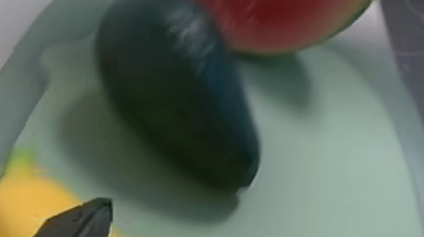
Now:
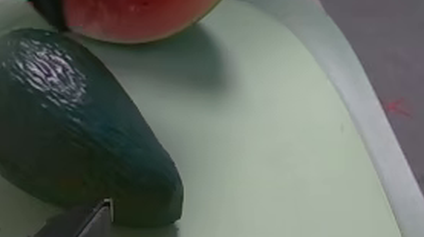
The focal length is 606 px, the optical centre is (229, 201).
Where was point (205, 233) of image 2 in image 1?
[262, 212]
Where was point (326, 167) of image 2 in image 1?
[379, 200]
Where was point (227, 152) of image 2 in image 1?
[296, 159]
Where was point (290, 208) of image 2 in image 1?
[340, 219]
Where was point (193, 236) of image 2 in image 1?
[252, 205]
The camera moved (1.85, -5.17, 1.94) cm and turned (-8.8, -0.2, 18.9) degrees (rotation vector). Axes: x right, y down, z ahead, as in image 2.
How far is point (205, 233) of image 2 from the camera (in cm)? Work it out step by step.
Match in image 1: (262, 212)
Lens distortion: small
With the camera's turn undone = (262, 212) rotated by (8.8, 0.2, -18.9) degrees = (251, 108)
Shift in y = 108 - 233 = -125 px
Pixels from centre = 108 - 201 = -93 px
Depth = (focal length × move down - pixels from centre × move ahead) / shift = (606 × (-5.17) - (-93) × 1.94) / (-125) = (-3133.02 - (-180.42)) / (-125) = -2952.6 / (-125) = 23.6 cm
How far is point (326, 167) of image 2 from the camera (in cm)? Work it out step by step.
Match in image 1: (379, 200)
Lens distortion: small
With the camera's turn undone = (379, 200) rotated by (8.8, 0.2, -18.9) degrees = (360, 58)
Shift in y = 58 - 167 = -109 px
Pixels from centre = 58 - 201 = -143 px
Depth = (focal length × move down - pixels from centre × move ahead) / shift = (606 × (-5.17) - (-143) × 1.94) / (-109) = (-3133.02 - (-277.42)) / (-109) = -2855.6 / (-109) = 26.2 cm
